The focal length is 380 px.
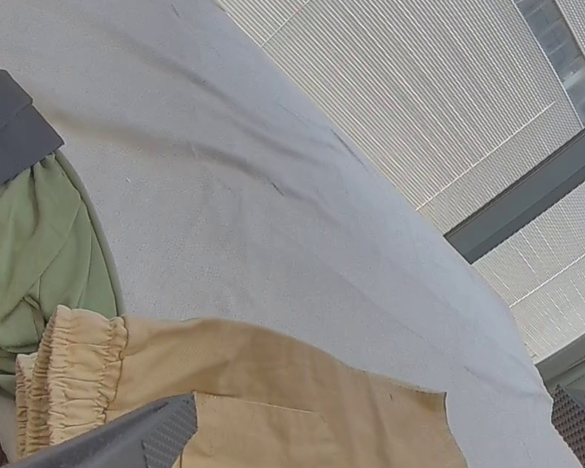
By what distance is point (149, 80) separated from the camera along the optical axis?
426mm

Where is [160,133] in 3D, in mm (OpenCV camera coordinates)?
(-141, -103, 390)

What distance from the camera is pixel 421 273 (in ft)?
2.612

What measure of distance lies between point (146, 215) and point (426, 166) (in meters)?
1.118

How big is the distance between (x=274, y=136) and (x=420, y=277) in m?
0.418

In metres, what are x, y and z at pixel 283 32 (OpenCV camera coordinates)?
(-0.044, -0.615, 1.082)

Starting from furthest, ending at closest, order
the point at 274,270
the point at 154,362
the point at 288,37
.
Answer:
the point at 288,37, the point at 274,270, the point at 154,362

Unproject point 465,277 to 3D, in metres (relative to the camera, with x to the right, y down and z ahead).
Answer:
(0.535, 0.142, 1.102)

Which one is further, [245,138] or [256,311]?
[245,138]

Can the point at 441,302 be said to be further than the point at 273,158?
Yes

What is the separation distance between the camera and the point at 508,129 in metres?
1.115

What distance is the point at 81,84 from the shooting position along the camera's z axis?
33.1cm

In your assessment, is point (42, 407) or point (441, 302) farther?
point (441, 302)

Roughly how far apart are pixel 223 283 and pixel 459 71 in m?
1.063

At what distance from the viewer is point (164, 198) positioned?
0.344 metres

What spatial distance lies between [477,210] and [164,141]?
1.199 m

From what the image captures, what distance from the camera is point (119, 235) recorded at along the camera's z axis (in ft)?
0.924

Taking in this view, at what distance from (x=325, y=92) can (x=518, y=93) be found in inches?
25.41

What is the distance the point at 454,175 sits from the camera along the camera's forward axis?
124.4cm

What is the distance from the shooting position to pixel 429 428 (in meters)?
0.421

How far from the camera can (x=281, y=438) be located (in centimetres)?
24.2

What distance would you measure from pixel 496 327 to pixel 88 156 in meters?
1.125

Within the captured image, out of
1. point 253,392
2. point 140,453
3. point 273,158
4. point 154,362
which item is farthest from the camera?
point 273,158
